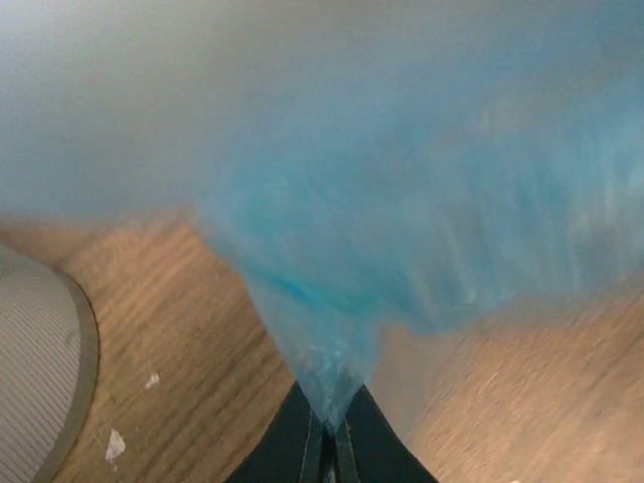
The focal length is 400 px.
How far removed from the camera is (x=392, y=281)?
0.741ft

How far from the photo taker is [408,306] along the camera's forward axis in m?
0.221

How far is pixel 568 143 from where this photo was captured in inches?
9.17

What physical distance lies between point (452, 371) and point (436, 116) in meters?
0.160

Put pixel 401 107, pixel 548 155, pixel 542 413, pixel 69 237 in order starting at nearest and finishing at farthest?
pixel 542 413
pixel 548 155
pixel 401 107
pixel 69 237

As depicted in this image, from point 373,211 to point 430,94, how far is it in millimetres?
93

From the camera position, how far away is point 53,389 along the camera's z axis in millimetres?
248

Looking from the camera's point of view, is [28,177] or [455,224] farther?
[28,177]

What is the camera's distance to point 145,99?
323 mm

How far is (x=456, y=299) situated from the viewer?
0.221 meters

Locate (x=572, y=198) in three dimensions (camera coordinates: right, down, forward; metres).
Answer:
(0.140, -0.026, 0.222)

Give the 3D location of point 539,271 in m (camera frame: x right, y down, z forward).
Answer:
(0.119, 0.015, 0.218)

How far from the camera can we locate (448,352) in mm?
222

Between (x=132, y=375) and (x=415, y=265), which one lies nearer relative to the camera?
(x=415, y=265)

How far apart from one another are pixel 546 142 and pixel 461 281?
0.330 ft

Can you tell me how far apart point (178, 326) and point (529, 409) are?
21.5cm

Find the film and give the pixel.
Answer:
(403, 201)

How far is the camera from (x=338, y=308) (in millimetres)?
230
